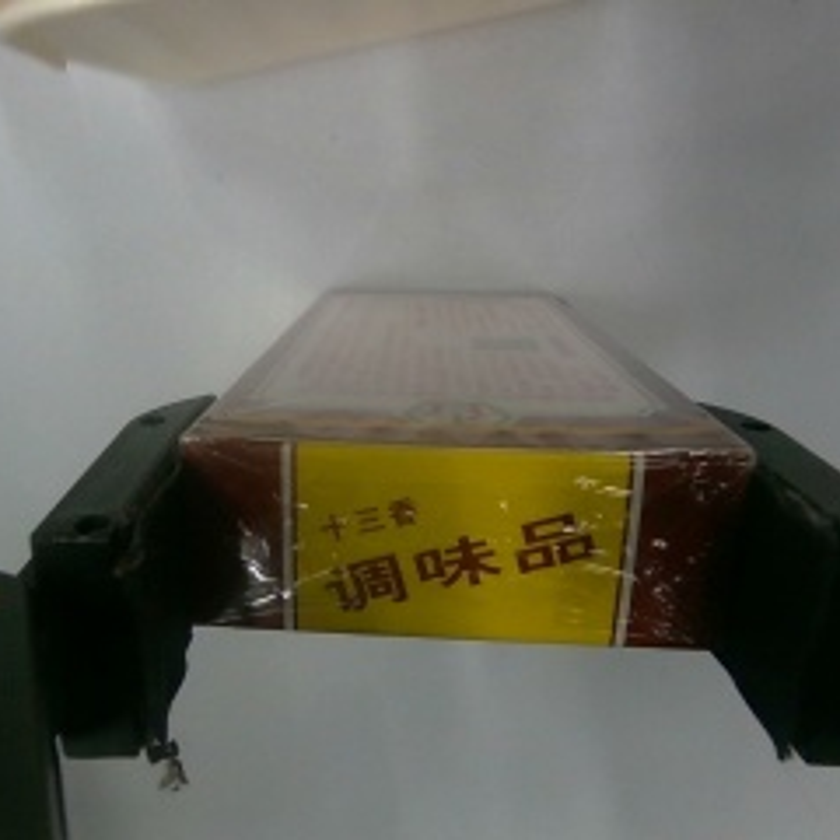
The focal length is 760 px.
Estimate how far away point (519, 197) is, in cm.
18.7
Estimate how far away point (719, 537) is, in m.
0.075
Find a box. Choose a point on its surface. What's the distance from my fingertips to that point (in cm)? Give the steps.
Where the fingertips would meet: pixel (426, 463), depth ≈ 11.2 cm
Box: pixel (463, 481), depth ≈ 6.9 cm
Forward = object depth - fingertip depth = 6.9 - 11.2 = -4.3 cm
Right of the fingertips ≈ 0.0 cm
Down from the fingertips ≈ -0.1 cm
Straight-line distance = sqrt(forward^2 + right^2 + down^2) = sqrt((-4.3)^2 + 0.0^2 + (-0.1)^2) = 4.3 cm
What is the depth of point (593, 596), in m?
0.073
